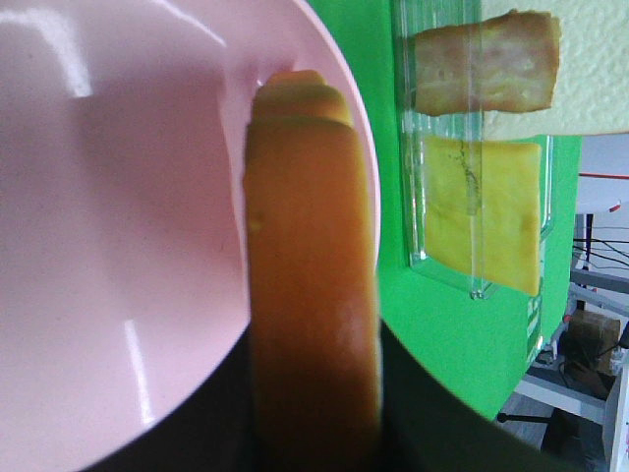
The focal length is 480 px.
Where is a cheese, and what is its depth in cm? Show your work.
Position in the image: (484, 223)
Edge pixels: (482, 276), (483, 142)
Apparent size = √((483 − 482)² + (276 − 142)²) = 134 px
Real size ≈ 7.6 cm
Depth = focal length × real size ÷ apparent size = 480 × 7.6 ÷ 134 = 27.2 cm
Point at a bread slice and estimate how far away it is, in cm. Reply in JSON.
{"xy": [591, 98], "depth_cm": 30.7}
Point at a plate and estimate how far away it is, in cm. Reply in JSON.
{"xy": [125, 93], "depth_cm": 15.3}
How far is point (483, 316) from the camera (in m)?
0.431
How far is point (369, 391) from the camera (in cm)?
6.7
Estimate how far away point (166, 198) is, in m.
0.170
